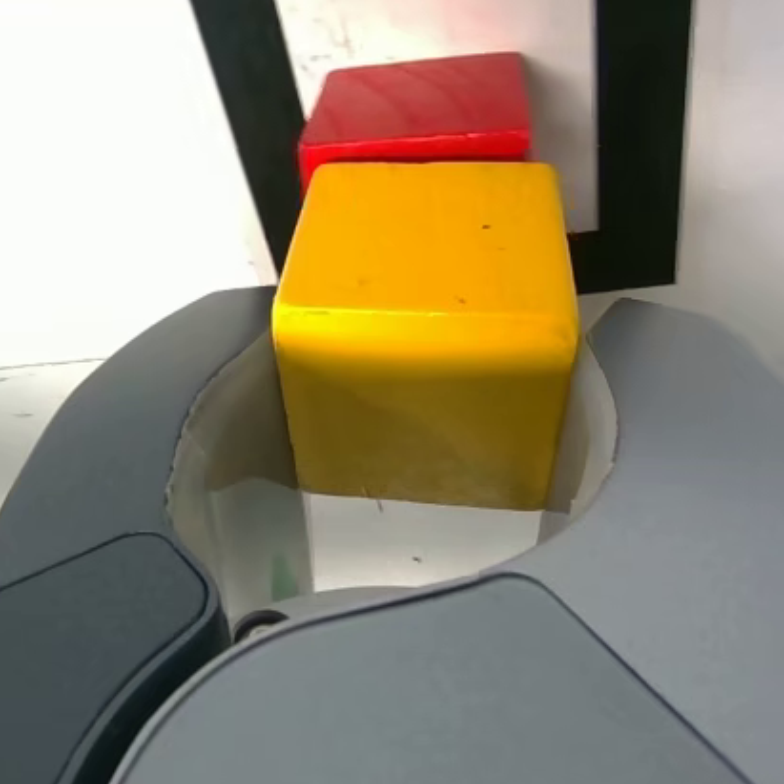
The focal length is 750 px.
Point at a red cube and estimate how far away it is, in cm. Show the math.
Location: (418, 103)
Edges: (301, 136), (531, 98)
Apparent size = sqrt((531 - 301)^2 + (136 - 98)^2) = 233 px
Real size ≈ 4.2 cm
Distance = focal length * real size / apparent size = 750 * 4.2 / 233 = 13.5 cm
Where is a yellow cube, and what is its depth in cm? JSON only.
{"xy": [426, 332], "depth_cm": 9.6}
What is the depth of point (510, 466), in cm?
10.6
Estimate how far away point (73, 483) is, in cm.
8.3
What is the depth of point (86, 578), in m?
0.072
